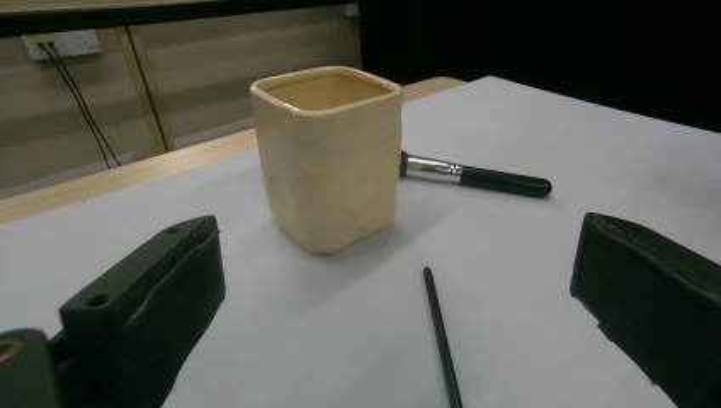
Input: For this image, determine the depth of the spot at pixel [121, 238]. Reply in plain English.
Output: 27.9 centimeters, roughly.
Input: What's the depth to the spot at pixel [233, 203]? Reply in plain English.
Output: Roughly 31.8 centimeters.
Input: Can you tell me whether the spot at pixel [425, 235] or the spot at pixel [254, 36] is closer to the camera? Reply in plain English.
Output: The spot at pixel [425, 235] is closer.
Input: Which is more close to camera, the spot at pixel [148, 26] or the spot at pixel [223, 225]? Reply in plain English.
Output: Looks like the spot at pixel [223, 225].
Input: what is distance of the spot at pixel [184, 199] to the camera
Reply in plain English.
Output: The camera is 32.3 centimeters from the spot at pixel [184, 199].
